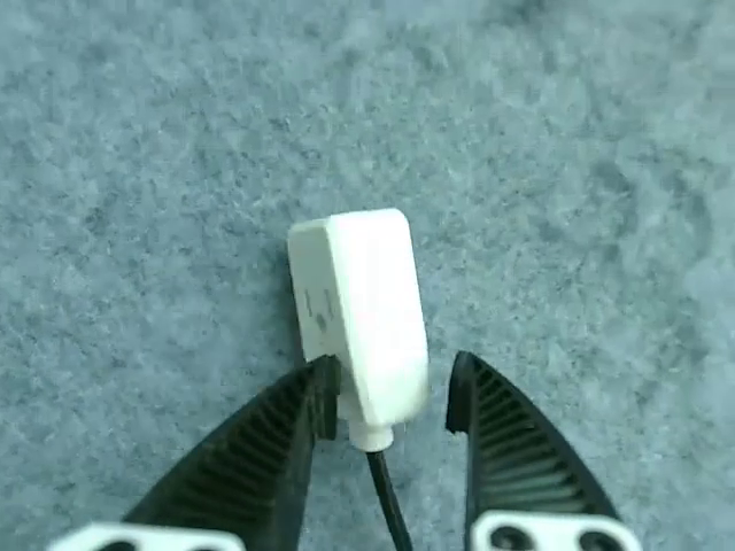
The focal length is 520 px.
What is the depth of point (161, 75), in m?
0.131
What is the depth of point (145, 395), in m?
0.137
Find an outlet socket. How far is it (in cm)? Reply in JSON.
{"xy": [356, 297], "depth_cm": 11.1}
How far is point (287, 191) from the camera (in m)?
0.135
